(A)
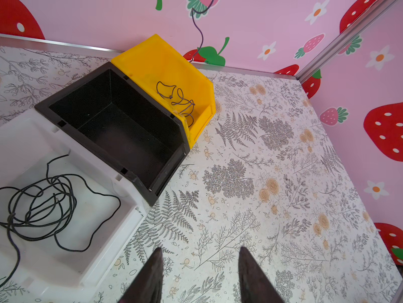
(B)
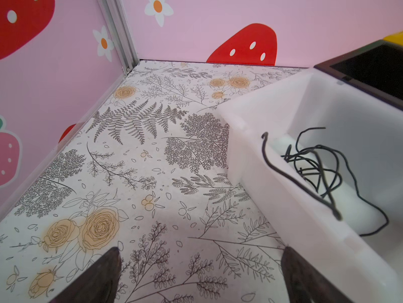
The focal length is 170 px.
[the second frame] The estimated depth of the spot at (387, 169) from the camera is 14.5 cm.
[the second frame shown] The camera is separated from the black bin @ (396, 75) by 20.9 cm.
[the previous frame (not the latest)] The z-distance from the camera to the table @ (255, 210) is 37.2 cm.
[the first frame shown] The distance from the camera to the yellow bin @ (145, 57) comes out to 32.4 cm.
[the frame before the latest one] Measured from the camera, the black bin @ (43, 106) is 20.5 cm away.
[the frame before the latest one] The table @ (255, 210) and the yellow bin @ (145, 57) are 36.7 cm apart.
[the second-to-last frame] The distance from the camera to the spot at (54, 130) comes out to 20.1 cm.
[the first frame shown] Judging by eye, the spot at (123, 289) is 23.0 cm from the camera.
